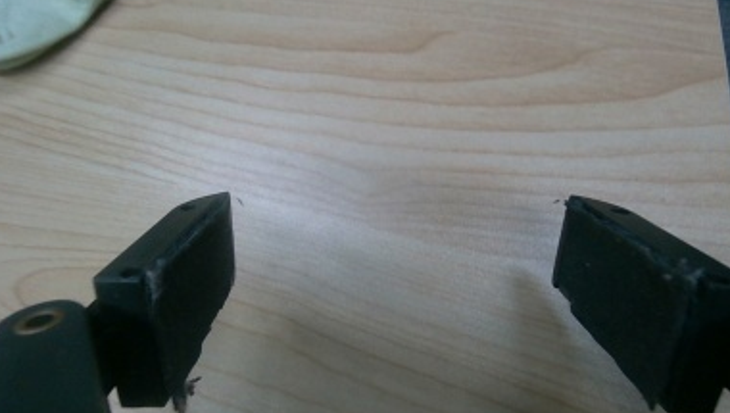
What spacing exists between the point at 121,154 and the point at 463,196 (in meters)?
0.121

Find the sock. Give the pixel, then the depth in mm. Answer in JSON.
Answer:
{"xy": [16, 12], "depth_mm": 183}

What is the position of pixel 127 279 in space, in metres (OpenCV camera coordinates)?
(-0.035, 0.011, 0.061)

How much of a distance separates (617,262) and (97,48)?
0.209 meters

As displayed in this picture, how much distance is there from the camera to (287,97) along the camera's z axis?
0.506ft

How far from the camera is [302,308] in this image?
0.117 meters

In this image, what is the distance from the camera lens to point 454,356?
0.354ft

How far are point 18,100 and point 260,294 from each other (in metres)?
0.142

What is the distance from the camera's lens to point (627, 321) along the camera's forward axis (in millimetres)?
75

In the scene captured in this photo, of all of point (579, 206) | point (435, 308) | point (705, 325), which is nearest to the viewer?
point (705, 325)

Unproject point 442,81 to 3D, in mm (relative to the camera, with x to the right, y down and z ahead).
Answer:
(28, -45, 151)

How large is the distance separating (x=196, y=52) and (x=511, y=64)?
0.125 m

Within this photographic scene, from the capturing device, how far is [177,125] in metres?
0.153

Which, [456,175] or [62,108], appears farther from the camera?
[62,108]

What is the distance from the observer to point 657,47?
0.150 m

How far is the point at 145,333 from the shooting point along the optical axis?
6.4 centimetres

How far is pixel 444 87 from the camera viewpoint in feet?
0.492
